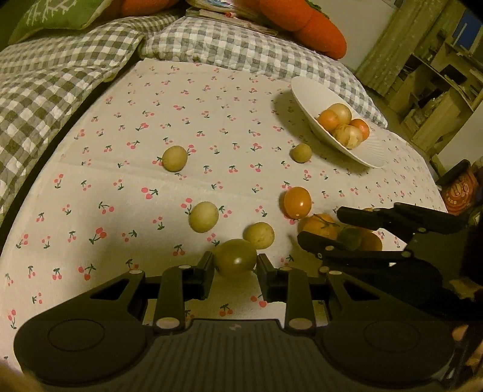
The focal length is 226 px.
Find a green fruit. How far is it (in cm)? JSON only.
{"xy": [350, 238], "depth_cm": 19.7}
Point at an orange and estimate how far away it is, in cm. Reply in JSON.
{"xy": [319, 226], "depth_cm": 21.3}
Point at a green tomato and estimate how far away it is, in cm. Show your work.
Location: (235, 258)
Endpoints: (230, 240), (241, 273)
Apparent size = √((241 − 230)² + (273 − 240)²) = 35 px
True size ≈ 2.4 cm
Distance = focal length × true size / apparent size = 226 × 2.4 / 35 = 15.5 cm
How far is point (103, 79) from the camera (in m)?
0.26
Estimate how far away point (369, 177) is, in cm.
34.1
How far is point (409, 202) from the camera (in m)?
0.34
